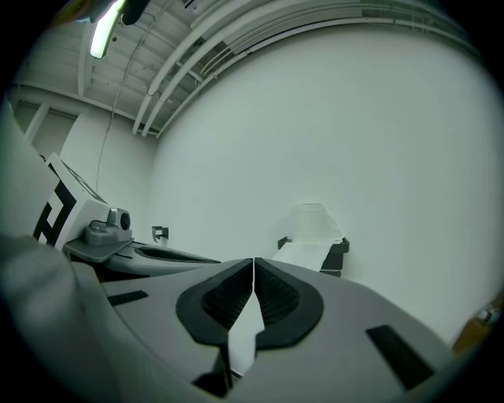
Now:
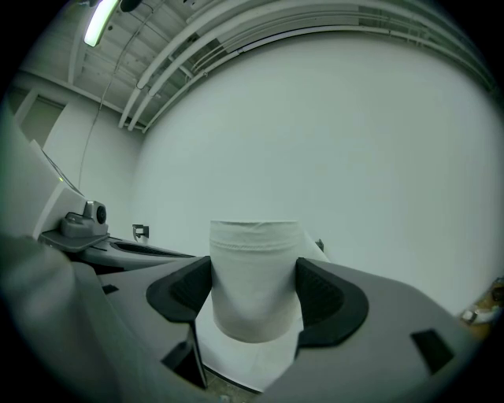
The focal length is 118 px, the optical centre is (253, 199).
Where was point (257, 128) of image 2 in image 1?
[275, 129]
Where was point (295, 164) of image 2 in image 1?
[316, 163]
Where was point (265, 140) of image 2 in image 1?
[284, 140]
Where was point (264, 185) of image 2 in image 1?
[286, 185]
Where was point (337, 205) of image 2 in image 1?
[359, 204]
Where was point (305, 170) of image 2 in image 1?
[327, 169]
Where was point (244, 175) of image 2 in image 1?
[265, 175]
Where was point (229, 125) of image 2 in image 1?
[246, 126]
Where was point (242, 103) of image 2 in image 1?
[257, 104]
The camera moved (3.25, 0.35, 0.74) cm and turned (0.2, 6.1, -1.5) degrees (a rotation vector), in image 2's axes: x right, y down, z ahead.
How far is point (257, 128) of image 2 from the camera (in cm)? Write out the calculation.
Match in image 1: (275, 129)
Lens distortion: too large to triangulate
Estimated depth ≈ 44.0 cm
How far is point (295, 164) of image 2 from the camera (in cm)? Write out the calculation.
Match in image 1: (316, 163)
Lens distortion: too large to triangulate
Estimated depth ≈ 35.3 cm
